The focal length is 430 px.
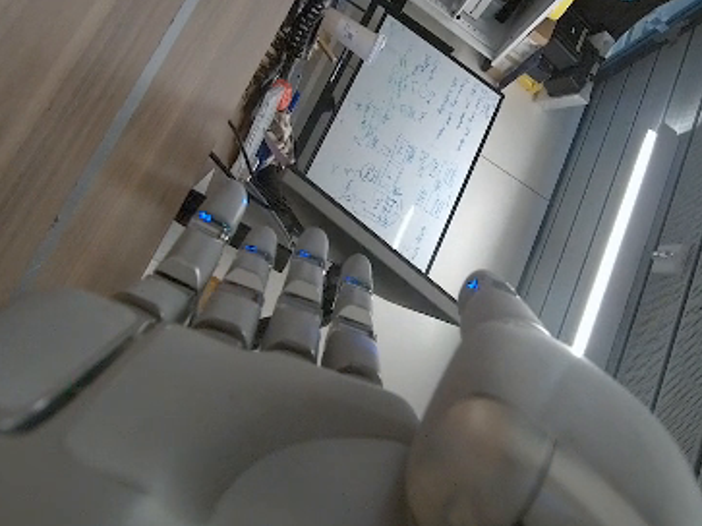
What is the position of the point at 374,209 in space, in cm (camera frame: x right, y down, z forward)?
(12.1, -24.8, 211.8)

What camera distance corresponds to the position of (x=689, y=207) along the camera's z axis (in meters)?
1.73

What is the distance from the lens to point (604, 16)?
7.308 ft

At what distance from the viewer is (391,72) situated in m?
2.11

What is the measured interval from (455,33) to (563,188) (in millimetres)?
1096

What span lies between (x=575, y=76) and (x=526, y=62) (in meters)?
0.29

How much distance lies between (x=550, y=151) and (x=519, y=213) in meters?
0.44

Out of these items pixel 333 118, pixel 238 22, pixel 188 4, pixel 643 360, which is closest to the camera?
pixel 188 4

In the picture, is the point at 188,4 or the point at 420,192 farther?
the point at 420,192

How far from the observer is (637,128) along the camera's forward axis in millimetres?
2218

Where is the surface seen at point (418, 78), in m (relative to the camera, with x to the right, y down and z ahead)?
(0.351, -0.876, 2.146)

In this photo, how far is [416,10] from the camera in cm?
225.0

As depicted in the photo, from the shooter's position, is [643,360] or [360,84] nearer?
[643,360]

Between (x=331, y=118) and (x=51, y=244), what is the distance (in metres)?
1.88

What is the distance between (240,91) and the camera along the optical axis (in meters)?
0.53

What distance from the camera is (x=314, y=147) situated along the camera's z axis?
203.5 cm

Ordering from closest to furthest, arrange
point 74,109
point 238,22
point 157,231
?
point 74,109 → point 238,22 → point 157,231

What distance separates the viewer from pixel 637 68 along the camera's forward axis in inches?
95.98

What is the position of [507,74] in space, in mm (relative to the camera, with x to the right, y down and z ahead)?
(906, -1006, 2388)

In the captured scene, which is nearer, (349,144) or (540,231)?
(349,144)

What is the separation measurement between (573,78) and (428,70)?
2.775 ft

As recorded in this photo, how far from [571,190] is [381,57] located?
1.37 m

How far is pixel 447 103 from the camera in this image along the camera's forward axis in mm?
2188
